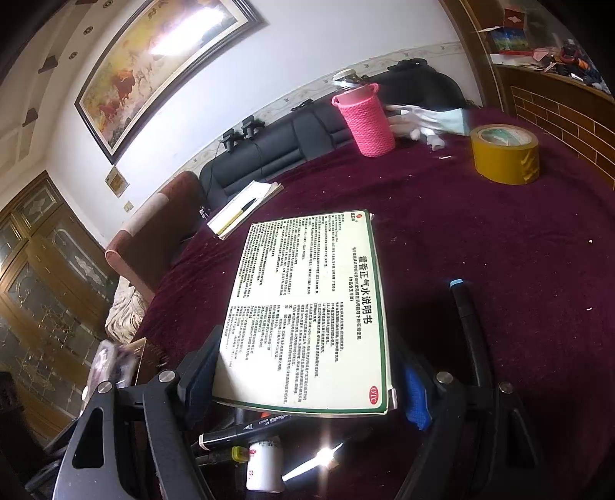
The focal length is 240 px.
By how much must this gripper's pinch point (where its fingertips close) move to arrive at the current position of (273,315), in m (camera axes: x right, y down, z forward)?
(-0.014, -0.015, -0.030)

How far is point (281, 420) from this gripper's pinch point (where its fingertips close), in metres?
0.074

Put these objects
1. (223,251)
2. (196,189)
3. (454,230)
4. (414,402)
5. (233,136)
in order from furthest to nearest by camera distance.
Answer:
(196,189)
(233,136)
(223,251)
(454,230)
(414,402)

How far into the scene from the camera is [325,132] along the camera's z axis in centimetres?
120.5

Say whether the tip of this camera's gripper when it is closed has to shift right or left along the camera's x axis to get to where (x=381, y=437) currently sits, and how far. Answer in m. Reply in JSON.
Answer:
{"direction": "right", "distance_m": 0.052}

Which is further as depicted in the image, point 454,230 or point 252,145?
point 252,145

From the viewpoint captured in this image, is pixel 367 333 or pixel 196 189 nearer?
pixel 367 333

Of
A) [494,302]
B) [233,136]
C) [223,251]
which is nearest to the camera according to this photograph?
[494,302]

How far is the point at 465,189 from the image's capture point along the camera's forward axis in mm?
241

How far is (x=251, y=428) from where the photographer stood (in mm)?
138

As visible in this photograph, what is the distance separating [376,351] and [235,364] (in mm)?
56

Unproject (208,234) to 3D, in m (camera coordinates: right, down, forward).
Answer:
(-0.249, -0.080, 0.580)

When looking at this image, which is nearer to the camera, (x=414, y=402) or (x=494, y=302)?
(x=414, y=402)

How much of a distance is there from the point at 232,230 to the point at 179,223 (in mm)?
1241

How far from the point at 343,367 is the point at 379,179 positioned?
1.125ft

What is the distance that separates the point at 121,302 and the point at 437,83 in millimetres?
3248

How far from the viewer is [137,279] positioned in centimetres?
116.5

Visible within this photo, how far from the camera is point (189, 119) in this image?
140.5 cm

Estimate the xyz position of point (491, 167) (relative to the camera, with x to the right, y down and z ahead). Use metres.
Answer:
(0.246, -0.128, 0.215)

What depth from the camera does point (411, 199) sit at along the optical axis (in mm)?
282

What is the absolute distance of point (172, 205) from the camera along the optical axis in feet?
4.769

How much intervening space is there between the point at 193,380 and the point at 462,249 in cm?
23.6

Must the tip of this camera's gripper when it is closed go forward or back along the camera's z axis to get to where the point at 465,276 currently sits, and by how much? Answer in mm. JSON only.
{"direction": "forward", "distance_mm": 45}

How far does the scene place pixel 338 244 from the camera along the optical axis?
0.374 feet

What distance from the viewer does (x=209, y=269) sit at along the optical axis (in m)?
0.437

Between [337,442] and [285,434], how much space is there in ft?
0.154

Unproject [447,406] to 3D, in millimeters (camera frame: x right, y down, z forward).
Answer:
(46, 45, 54)
